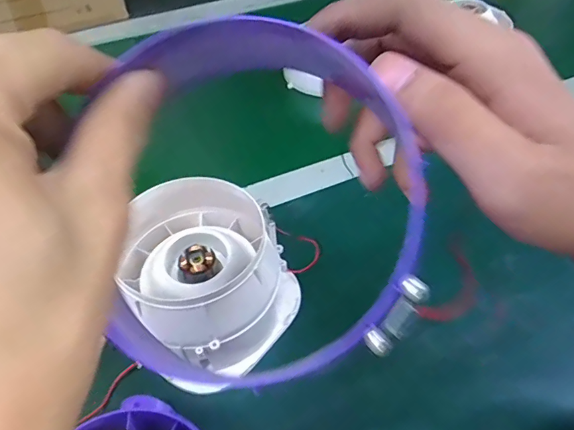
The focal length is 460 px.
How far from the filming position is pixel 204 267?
1.139 ft

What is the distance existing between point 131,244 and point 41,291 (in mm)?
292

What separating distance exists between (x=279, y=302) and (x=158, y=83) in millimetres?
272

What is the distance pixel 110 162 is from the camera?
0.436 ft

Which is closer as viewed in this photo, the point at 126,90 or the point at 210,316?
the point at 126,90

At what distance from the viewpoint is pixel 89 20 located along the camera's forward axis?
728 millimetres

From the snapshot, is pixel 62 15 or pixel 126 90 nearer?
pixel 126 90

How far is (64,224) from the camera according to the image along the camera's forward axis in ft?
0.35

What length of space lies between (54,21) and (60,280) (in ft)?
2.47

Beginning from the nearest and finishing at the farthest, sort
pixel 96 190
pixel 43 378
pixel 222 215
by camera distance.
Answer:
pixel 43 378 → pixel 96 190 → pixel 222 215

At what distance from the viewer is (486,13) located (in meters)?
0.64

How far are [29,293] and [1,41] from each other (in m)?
0.06

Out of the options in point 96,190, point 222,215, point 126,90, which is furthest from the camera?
point 222,215

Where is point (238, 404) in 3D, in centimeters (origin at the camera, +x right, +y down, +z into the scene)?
(-3.6, 14.2, 34.1)

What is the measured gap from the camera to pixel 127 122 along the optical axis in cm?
14.4

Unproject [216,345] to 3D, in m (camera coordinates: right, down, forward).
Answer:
(-0.050, 0.092, 0.322)

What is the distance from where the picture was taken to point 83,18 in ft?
2.37

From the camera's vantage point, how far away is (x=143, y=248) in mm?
383

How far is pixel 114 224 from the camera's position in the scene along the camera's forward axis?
12.5cm

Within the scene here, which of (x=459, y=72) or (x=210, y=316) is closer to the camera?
(x=459, y=72)

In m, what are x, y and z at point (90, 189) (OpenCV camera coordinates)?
(-0.053, -0.007, 0.123)

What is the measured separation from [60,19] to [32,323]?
75.5 cm

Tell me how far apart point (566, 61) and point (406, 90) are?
158.8cm
